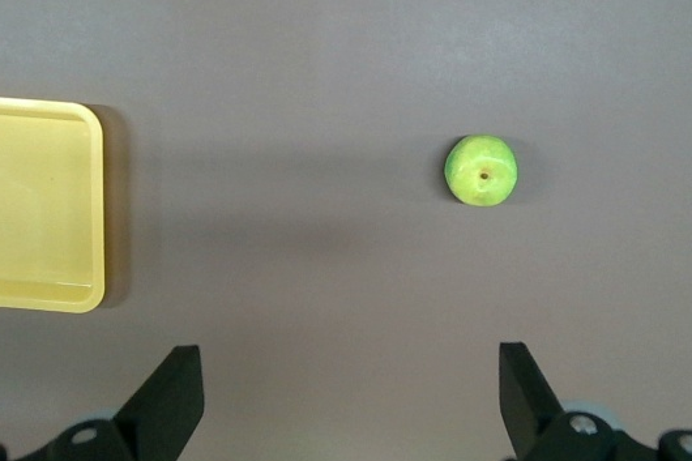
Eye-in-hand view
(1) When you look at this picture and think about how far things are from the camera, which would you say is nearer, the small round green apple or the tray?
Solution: The small round green apple.
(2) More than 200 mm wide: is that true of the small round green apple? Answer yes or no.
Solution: no
